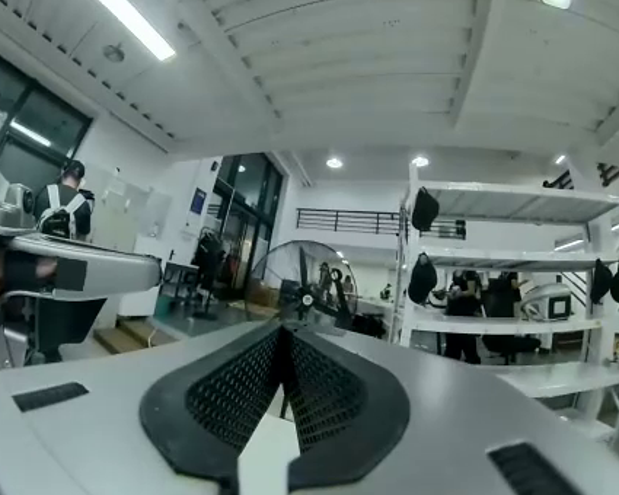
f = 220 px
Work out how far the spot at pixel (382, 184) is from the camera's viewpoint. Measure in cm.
733.1 cm from the camera.
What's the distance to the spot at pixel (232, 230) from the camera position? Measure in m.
The camera is 5.039 m from the spot at pixel (232, 230).
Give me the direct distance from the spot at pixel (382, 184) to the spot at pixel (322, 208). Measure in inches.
Approximately 89.3 in.
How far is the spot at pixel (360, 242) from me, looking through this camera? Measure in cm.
Approximately 730.0 cm.
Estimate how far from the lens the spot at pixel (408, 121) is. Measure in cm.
The camera is 190.6 cm from the spot at pixel (408, 121).
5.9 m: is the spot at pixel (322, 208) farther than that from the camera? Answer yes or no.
Yes
